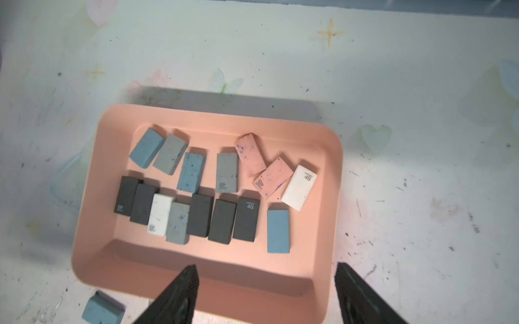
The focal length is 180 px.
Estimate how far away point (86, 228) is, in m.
0.212
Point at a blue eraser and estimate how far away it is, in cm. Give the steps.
Location: (278, 231)
Opposite edges: (267, 231), (289, 231)
Span in pixels = 289 - 267 = 22 px
Real span: about 2.5 cm
Depth = focal length * real span / span in pixels = 180 * 2.5 / 22 = 20.5 cm
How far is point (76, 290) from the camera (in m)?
0.239
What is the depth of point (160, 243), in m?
0.231
